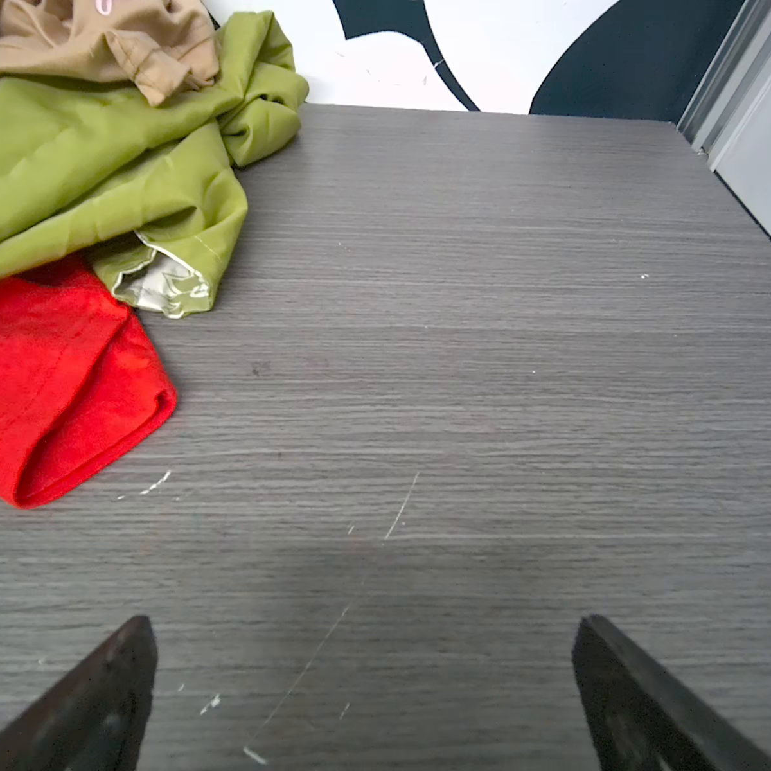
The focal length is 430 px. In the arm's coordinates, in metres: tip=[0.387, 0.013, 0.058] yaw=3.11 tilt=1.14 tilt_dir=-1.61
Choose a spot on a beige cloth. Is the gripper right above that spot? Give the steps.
Beige cloth: pixel (103, 41)
Spot straight below the gripper: (365, 669)
Offset right in the image ≈ -0.123 m
Offset up in the image ≈ 0.228 m
Image right, in the arm's axes = (cos(yaw), sin(yaw)) = (cos(3.11), sin(3.11)) = (-1.000, 0.032)
Image up, in the arm's axes = (-sin(yaw), cos(yaw)) = (-0.032, -1.000)
Move = offset right × image right + offset up × image up = -0.123 × (-1.000, 0.032) + 0.228 × (-0.032, -1.000) = (0.116, -0.232) m
New position = tip + move = (0.387, 0.013) + (0.116, -0.232) = (0.503, -0.219) m
Length of the move = √(0.116² + (-0.232)²) = 0.259 m
Lined up (within 0.02 m)? 0.259 ≥ 0.02, so no
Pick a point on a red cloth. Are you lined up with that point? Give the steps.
Red cloth: pixel (26, 376)
Spot straight below the gripper: (365, 669)
Offset right in the image ≈ -0.136 m
Offset up in the image ≈ 0.094 m
Image right, in the arm's axes = (cos(yaw), sin(yaw)) = (cos(3.11), sin(3.11)) = (-1.000, 0.032)
Image up, in the arm's axes = (-sin(yaw), cos(yaw)) = (-0.032, -1.000)
Move = offset right × image right + offset up × image up = -0.136 × (-1.000, 0.032) + 0.094 × (-0.032, -1.000) = (0.133, -0.098) m
New position = tip + move = (0.387, 0.013) + (0.133, -0.098) = (0.520, -0.085) m
Length of the move = √(0.133² + (-0.098)²) = 0.165 m
Lined up (within 0.02 m)? 0.165 ≥ 0.02, so no
